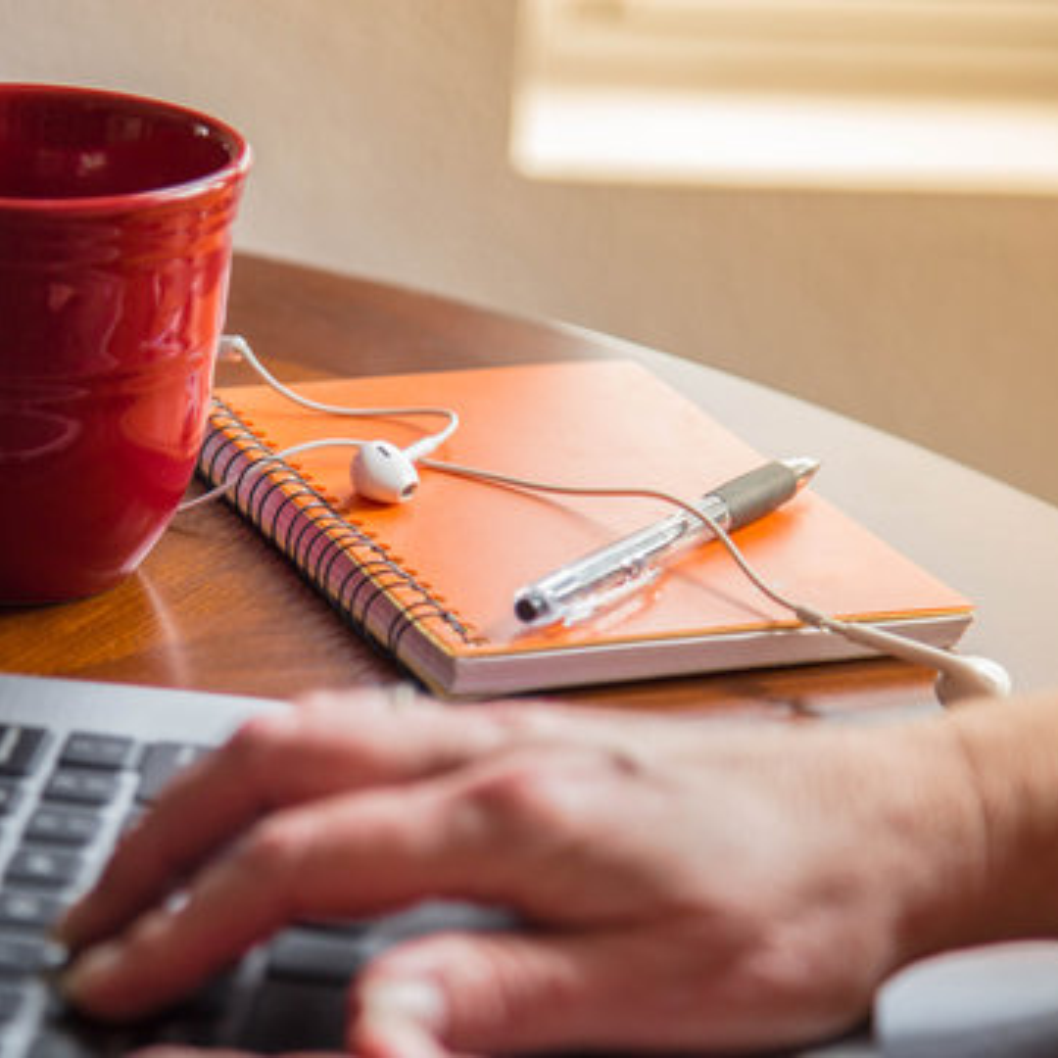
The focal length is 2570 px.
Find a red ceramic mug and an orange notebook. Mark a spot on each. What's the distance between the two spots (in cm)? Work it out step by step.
Red ceramic mug: pixel (22, 321), depth ≈ 51.8 cm
Orange notebook: pixel (524, 539), depth ≈ 57.6 cm
Difference in the image plane ≈ 11.7 cm
Depth difference = 57.6 - 51.8 = 5.8 cm
Distance = sqrt(difference in the image plane^2 + depth difference^2) = sqrt(11.7^2 + 5.8^2) = 13.1 cm
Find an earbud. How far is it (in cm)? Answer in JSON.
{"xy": [930, 656], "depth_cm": 53.6}
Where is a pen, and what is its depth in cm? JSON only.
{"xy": [656, 548], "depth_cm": 56.2}
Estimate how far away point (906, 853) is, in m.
0.456
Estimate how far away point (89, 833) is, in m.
0.460
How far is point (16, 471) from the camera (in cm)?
53.4
